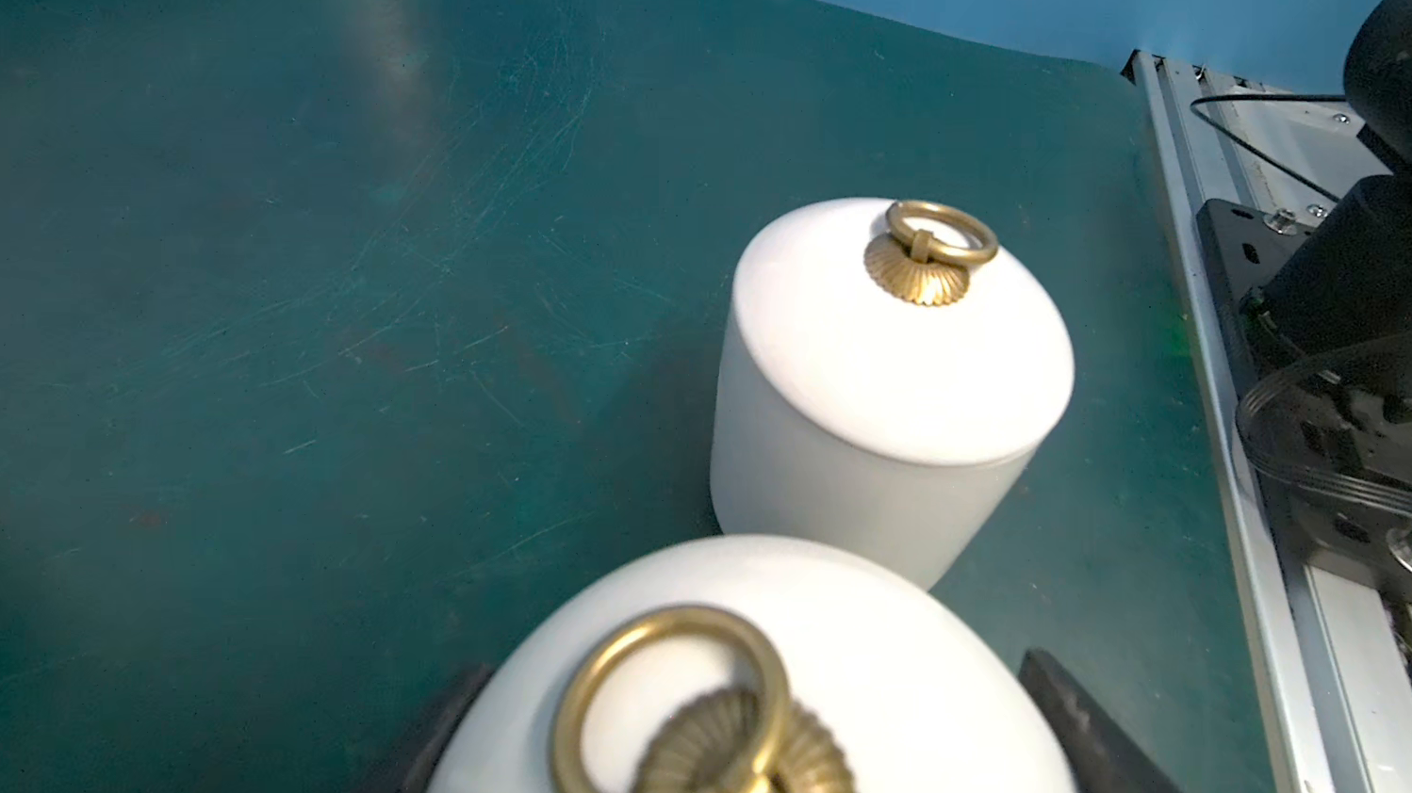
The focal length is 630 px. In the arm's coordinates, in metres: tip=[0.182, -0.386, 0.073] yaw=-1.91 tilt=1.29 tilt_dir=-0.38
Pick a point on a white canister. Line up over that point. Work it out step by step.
White canister: at (742, 674)
Spot straight below the gripper: (715, 786)
Gap right in the picture: about -0.004 m
Gap up in the picture: about -0.010 m, after correcting for the viewing angle (in raw pixels, the point is above the landing spot)
Picture right, in the arm's axes = (cos(yaw), sin(yaw)) = (cos(-1.91), sin(-1.91)) = (-0.333, -0.943)
Picture up, in the arm's axes = (-sin(yaw), cos(yaw)) = (0.943, -0.333)
Move = gap right * picture right + gap up * picture up = -0.004 * (-0.333, -0.943) + (-0.010) * (0.943, -0.333) = (-0.008, 0.007) m
Goal = tip + move = (0.182, -0.386) + (-0.008, 0.007) = (0.174, -0.379) m
Distance to move = sqrt((-0.008)^2 + 0.007^2) = 0.011 m
Lined up before the move (within 0.02 m)? 0.011 < 0.02, so yes
